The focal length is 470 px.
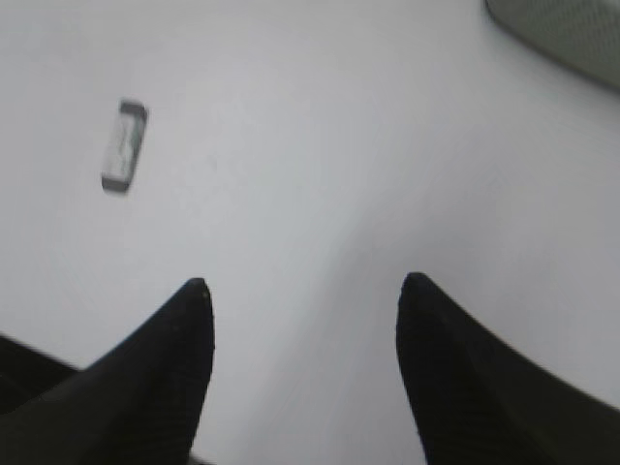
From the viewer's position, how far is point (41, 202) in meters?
0.305

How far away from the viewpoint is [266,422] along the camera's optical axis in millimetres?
315

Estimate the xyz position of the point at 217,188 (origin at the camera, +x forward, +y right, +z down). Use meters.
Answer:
(0.312, -0.062, -0.017)

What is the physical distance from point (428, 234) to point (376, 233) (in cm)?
3.6

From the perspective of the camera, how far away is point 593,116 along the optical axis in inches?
13.05

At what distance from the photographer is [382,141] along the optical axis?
1.049 ft

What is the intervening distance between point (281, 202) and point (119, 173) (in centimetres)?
10.5

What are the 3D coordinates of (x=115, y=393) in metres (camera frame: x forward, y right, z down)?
(0.071, -0.029, 0.026)

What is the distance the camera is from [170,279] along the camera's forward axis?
1.016 ft

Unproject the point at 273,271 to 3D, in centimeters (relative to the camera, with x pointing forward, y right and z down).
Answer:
(31.4, -2.5, 3.8)

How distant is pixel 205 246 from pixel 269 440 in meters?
0.134

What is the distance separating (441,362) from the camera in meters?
0.091

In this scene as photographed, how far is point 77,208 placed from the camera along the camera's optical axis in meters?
0.306

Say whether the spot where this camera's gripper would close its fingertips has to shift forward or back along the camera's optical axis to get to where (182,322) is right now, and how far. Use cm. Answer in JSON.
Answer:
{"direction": "back", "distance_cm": 2.7}

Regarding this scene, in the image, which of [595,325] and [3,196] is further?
[595,325]

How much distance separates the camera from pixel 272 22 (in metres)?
0.316

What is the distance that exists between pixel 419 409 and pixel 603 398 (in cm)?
30.1

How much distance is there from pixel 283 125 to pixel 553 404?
267 mm

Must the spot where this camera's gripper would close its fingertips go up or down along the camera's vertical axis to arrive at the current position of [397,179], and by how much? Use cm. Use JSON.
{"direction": "up", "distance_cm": 4.9}

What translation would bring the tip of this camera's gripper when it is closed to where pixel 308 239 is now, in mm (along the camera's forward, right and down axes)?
(195, -1, -9)

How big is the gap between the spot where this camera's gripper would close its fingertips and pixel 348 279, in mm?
199

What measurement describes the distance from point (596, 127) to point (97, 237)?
0.343 meters

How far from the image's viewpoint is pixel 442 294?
10.8 cm
